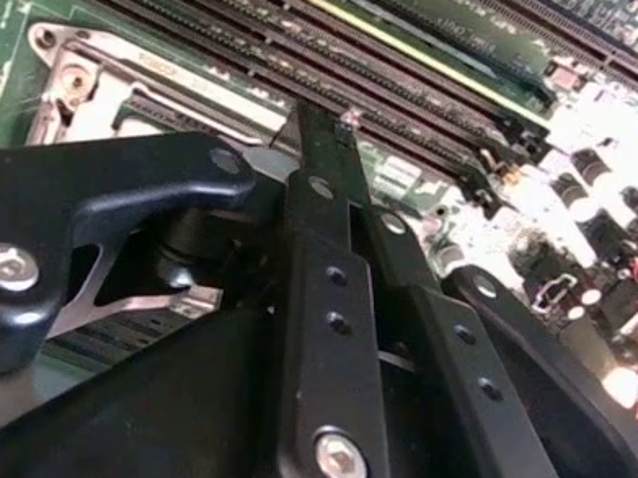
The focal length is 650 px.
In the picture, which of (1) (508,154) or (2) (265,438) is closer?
(2) (265,438)

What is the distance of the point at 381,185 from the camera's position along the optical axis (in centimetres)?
19.7

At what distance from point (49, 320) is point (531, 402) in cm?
7.5

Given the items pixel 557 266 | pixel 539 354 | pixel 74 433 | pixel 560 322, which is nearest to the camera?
pixel 74 433

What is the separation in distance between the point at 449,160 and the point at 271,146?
0.201 ft

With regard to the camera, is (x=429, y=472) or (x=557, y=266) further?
(x=557, y=266)

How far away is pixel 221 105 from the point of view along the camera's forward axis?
0.179 metres

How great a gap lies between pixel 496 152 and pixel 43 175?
133 millimetres

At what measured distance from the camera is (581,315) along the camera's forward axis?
226mm

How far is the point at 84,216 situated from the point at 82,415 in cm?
3.0

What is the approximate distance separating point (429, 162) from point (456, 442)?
0.120m

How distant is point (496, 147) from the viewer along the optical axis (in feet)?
0.603

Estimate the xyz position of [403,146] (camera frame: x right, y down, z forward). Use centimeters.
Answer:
(2.4, -2.7, 18.7)

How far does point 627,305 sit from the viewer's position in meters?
0.215

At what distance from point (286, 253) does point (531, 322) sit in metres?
0.048

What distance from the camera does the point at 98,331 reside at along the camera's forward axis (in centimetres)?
22.4

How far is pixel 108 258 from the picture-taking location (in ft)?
0.318

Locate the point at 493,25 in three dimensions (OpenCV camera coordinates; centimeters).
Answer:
(4.6, -5.7, 17.1)

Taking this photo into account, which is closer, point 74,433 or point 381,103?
point 74,433

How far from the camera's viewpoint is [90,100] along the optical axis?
17.1 cm

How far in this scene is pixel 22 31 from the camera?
16.6 cm

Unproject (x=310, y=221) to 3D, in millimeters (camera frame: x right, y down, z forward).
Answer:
(-1, -3, 107)

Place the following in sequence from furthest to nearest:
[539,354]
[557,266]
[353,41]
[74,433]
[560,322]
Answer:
[560,322]
[557,266]
[353,41]
[539,354]
[74,433]
